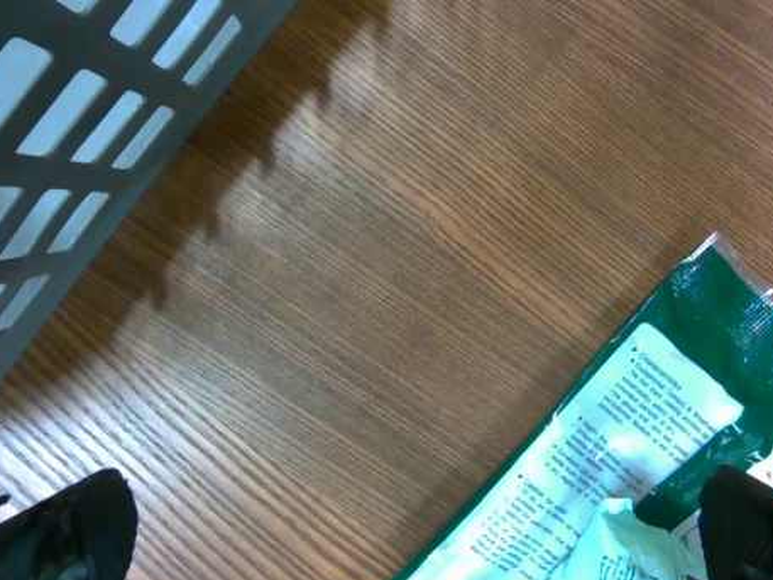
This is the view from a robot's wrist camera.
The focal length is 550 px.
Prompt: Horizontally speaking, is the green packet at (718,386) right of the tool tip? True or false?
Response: True

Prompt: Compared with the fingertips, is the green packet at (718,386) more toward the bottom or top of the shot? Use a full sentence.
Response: The green packet at (718,386) is nearer the top of the shot than the fingertips.

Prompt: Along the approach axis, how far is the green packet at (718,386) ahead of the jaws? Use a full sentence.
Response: The forward offset of the green packet at (718,386) from the gripper's fingertips along the tool axis is 4.5 inches.

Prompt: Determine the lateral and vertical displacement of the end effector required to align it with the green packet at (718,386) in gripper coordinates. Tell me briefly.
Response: It's 4.7 inches to the right and 2.1 inches down.

